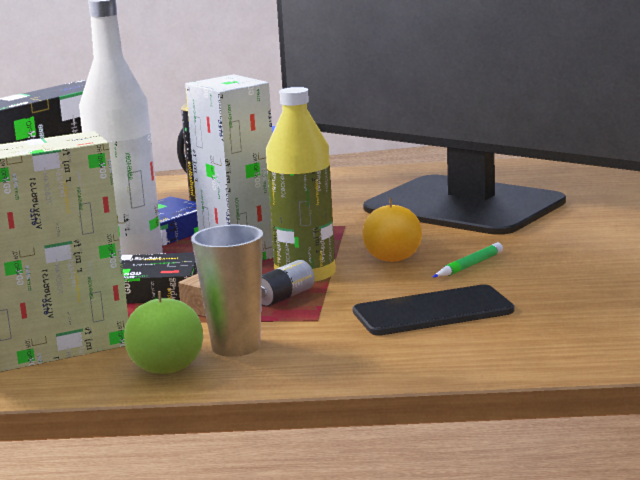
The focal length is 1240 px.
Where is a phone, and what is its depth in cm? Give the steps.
Location: (432, 309)
Edge pixels: (360, 320), (506, 298)
Size in pixels = √((506 - 360)² + (320 - 298)²) = 148 px
Physical size ≈ 15.3 cm
Distance from the camera = focal length · physical size / size in pixels = 1240 · 15.3 / 148 = 128.2 cm
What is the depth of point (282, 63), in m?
1.69
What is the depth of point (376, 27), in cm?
158.0
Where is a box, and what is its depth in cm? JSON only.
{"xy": [156, 275], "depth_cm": 130.4}
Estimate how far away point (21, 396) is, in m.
1.11
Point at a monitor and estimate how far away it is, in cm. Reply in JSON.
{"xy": [472, 91], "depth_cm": 151.9}
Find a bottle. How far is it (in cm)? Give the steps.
Location: (300, 188)
Edge pixels: (293, 88), (304, 260)
Size in pixels = √((304 - 293)² + (260 - 88)²) = 172 px
Physical size ≈ 18.4 cm
Distance from the camera = focal length · physical size / size in pixels = 1240 · 18.4 / 172 = 132.7 cm
